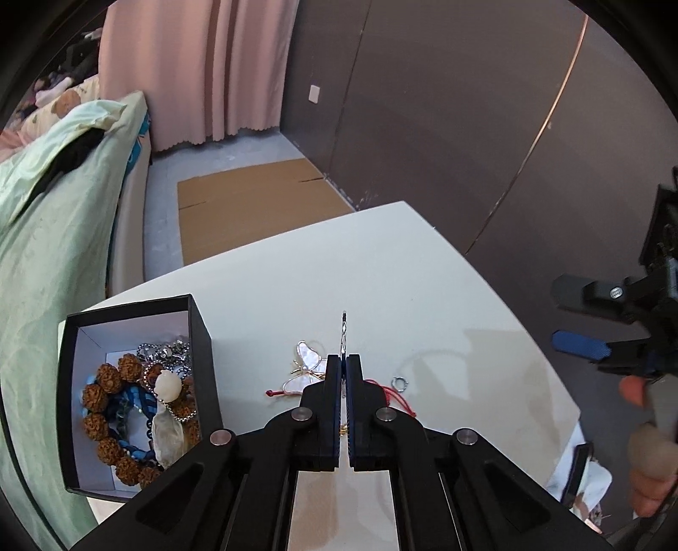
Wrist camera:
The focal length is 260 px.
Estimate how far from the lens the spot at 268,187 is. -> 39.7 in
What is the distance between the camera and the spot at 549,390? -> 7.7 in
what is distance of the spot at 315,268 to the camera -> 9.2 in
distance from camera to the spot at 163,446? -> 4.0 in
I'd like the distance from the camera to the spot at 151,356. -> 5.6 in
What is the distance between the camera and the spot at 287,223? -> 35.3 in
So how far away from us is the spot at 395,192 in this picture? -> 31.1 in
